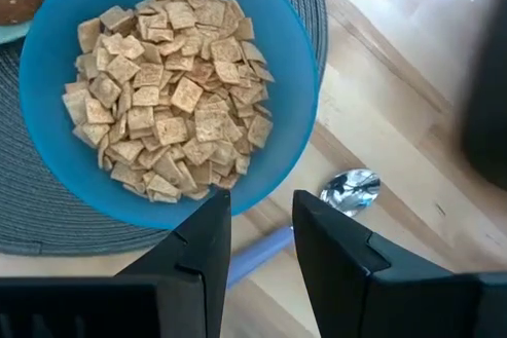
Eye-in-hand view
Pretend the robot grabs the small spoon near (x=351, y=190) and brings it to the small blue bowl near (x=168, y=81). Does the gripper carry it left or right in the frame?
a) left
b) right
a)
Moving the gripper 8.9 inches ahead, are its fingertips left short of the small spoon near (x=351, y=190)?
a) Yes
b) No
b)
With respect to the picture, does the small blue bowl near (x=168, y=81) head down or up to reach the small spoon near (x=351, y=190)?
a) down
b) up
a)
